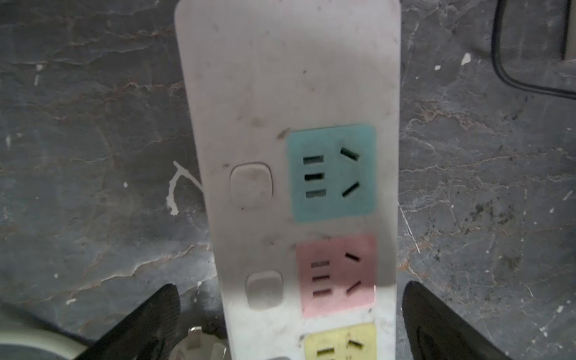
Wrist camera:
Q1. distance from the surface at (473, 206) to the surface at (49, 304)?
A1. About 235mm apart.

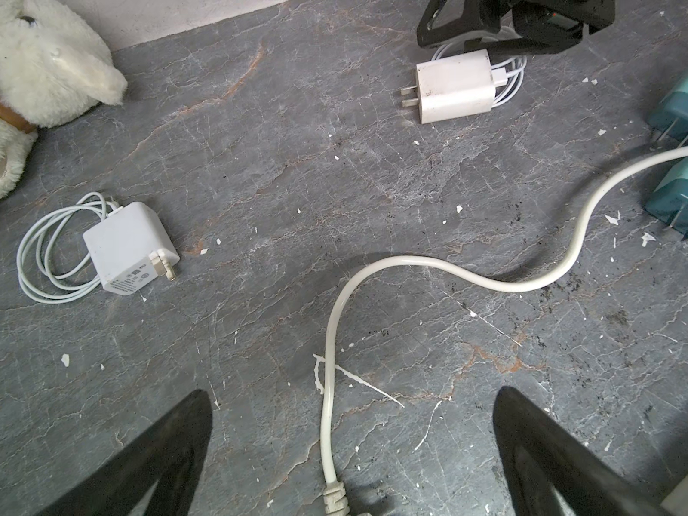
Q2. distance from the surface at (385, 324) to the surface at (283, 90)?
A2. About 238mm apart.

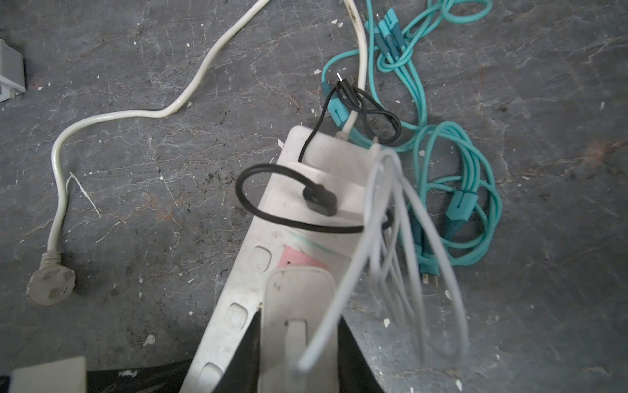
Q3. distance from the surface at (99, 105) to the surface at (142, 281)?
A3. About 198mm apart.

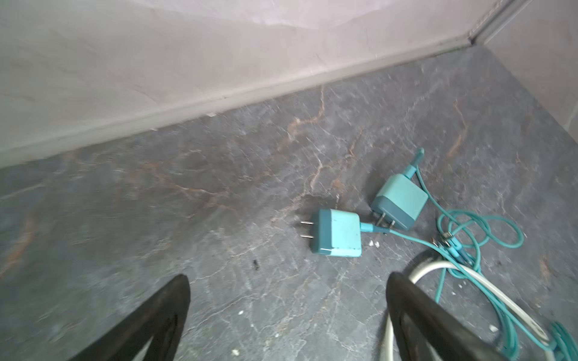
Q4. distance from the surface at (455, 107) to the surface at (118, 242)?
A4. About 491mm apart.

